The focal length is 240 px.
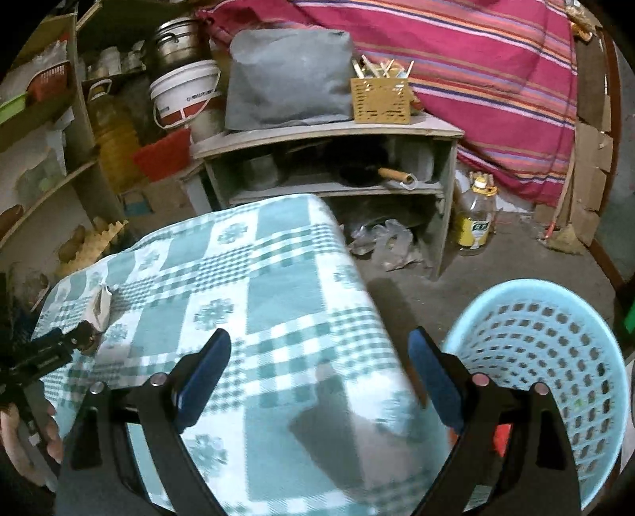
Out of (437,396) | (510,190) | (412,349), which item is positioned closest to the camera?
(437,396)

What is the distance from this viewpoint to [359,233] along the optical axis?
0.857 meters

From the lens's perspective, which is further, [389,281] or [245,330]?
[389,281]

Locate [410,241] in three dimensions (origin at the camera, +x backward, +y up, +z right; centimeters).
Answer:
(-84.6, 6.8, 33.4)

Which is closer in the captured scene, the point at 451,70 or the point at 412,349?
the point at 412,349

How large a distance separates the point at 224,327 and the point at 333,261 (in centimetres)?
13.5

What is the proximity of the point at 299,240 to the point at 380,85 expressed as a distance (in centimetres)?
49.7

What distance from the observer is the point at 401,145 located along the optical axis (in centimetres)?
68.5

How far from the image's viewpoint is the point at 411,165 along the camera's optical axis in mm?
684

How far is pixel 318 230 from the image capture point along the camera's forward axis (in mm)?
321

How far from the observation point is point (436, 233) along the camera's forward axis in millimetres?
762

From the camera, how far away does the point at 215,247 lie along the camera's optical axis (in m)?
0.334

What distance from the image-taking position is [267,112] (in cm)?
66.0

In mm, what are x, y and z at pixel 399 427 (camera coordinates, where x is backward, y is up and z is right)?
(-130, -112, 54)

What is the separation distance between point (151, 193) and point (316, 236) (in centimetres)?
61.8

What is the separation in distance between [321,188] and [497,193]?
0.992 metres

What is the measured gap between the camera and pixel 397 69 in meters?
0.492
